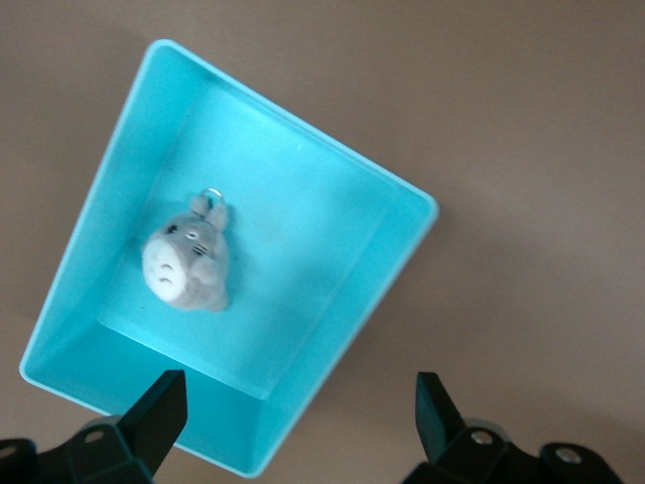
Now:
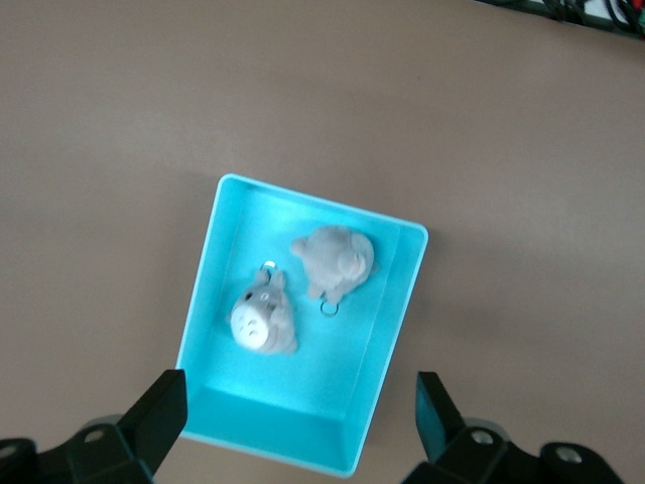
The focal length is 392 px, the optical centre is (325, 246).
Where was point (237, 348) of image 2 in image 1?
[147, 290]
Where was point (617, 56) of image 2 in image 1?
out of view
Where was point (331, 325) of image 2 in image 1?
[277, 288]
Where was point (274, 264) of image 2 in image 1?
[220, 194]
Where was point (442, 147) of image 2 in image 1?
[484, 95]
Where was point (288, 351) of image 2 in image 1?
[214, 308]
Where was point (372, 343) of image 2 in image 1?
[322, 323]
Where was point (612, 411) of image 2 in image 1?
hidden
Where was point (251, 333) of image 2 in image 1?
[163, 280]
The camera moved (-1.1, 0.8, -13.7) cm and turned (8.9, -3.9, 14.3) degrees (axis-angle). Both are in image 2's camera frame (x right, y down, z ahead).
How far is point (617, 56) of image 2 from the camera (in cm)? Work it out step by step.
Match in image 1: out of view, so can't triangulate
Depth by eye ≈ 50.8 cm
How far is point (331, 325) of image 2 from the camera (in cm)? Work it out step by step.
Match in image 1: (277, 288)
Lens distortion: small
Corrected for the turn = (277, 288) rotated by (-8.9, 3.9, -14.3) degrees = (322, 358)
Shift in y = 358 - 325 = 33 px
Pixels from centre = 358 - 246 = 112 px
Depth = (focal length · move down - pixels from centre · move ahead) / shift = (392 · 0.8 - 112 · (-13.7)) / 33 = (313.6 - (-1534.4)) / 33 = 1848 / 33 = 56.0 cm
